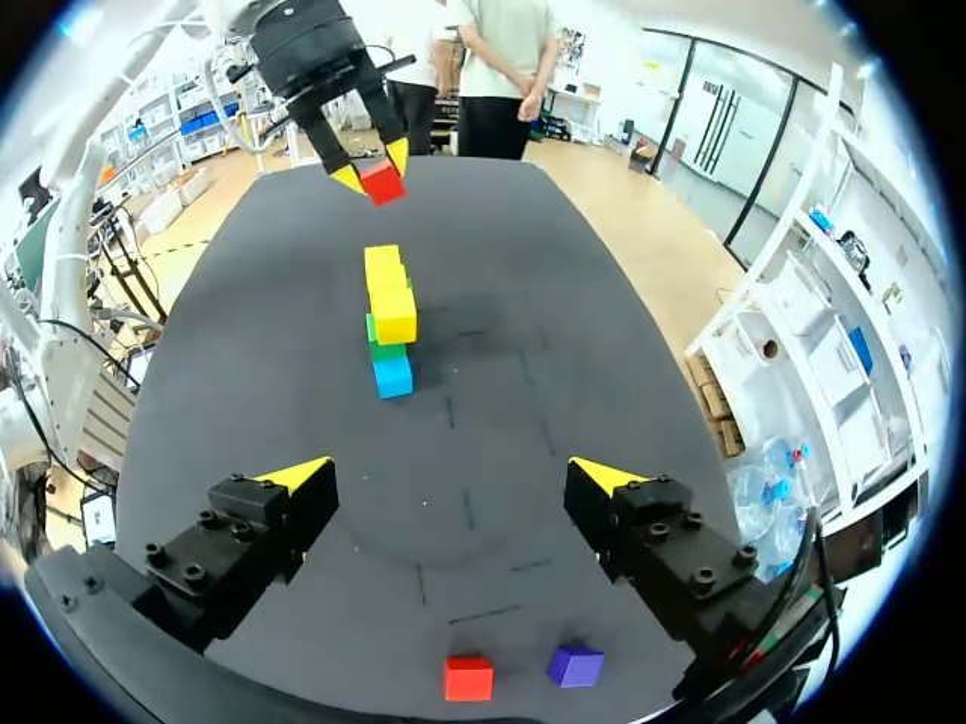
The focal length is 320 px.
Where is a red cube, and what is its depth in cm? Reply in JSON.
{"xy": [381, 180], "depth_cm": 23.4}
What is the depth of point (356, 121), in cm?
286.3
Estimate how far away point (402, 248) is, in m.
0.416
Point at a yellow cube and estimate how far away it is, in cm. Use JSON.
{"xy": [394, 305], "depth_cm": 23.0}
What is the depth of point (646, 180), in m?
2.778
